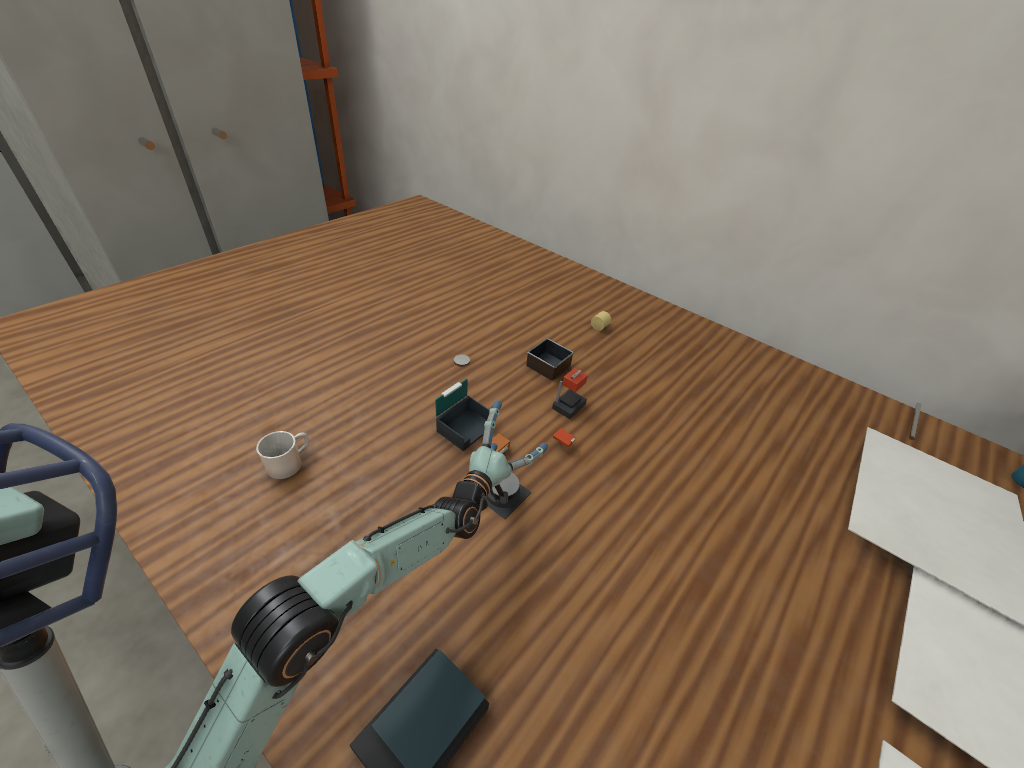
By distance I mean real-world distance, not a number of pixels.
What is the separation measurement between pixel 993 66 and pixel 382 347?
204.0cm

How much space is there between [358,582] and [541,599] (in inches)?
19.96

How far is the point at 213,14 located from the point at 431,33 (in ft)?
3.396

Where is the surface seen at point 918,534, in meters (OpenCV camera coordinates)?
(1.032, 0.382, 1.180)

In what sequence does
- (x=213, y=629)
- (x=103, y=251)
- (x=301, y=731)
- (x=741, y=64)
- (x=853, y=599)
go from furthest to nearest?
(x=103, y=251) > (x=741, y=64) > (x=853, y=599) > (x=213, y=629) > (x=301, y=731)

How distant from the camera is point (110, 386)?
1.394 meters

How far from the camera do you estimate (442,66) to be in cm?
256.0

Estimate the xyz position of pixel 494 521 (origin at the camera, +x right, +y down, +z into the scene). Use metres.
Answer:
(-0.044, 0.344, 1.163)

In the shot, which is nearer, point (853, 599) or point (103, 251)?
point (853, 599)

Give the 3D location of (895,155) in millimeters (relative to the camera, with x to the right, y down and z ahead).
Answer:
(1296, -772, 1570)

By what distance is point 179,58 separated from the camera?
197.5cm

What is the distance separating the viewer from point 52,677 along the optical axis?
592mm

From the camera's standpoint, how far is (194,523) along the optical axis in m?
1.092

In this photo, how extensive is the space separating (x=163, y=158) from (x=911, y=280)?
10.250 feet

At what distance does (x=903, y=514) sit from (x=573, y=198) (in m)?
1.918

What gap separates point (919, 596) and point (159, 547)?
172.0cm

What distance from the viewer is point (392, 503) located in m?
1.176

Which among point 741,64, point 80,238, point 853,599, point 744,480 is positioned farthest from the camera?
point 80,238

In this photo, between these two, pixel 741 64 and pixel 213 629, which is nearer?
pixel 213 629

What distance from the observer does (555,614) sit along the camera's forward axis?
100.6 cm

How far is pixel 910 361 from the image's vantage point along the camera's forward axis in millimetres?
1821

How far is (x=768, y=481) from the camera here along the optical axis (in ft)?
4.377

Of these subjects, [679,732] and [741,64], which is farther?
[741,64]
